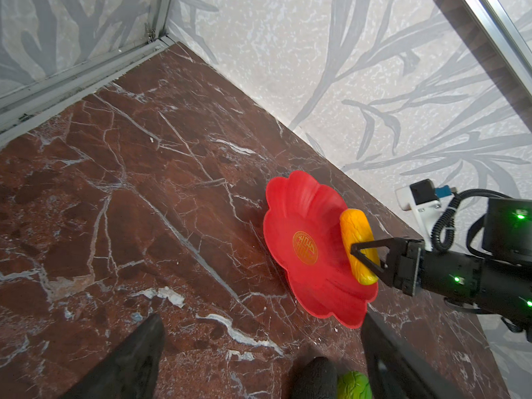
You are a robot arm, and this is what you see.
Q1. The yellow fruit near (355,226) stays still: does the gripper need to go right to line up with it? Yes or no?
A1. yes

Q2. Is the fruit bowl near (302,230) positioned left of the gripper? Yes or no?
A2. no

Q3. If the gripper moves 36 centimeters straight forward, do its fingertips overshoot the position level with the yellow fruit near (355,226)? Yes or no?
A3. yes

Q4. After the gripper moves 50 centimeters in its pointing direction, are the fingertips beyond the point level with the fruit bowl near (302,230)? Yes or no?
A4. yes

